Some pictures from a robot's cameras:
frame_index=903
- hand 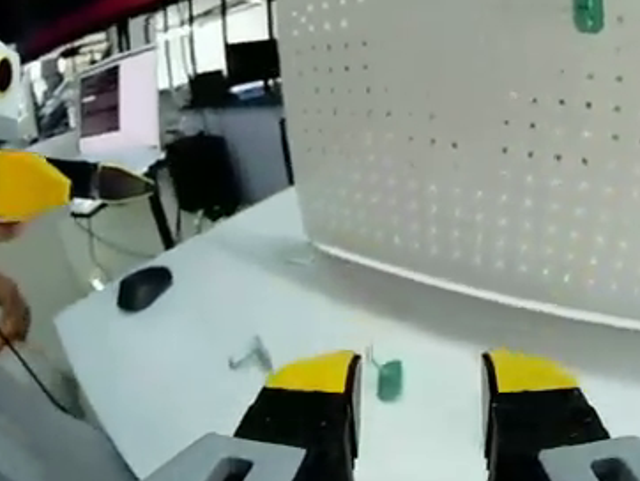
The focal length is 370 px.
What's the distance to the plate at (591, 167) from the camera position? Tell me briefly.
Close to 258 mm.
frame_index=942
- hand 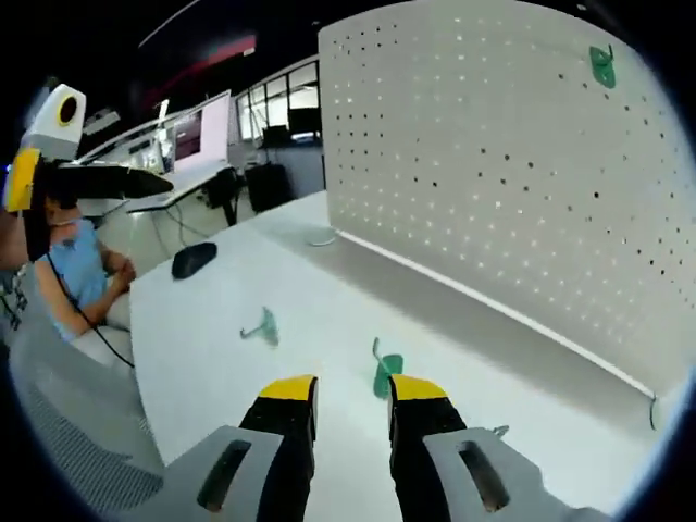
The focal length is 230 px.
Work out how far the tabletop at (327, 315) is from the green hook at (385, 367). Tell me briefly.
Approximately 94 mm.
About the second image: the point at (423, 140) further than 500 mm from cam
No.
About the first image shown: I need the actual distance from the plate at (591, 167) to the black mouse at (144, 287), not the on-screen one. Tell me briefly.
Roughly 556 mm in a straight line.
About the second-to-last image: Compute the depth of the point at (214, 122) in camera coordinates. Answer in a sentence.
I'd estimate 2596 mm.
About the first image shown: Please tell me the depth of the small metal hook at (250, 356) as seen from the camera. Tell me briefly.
Estimated at 387 mm.
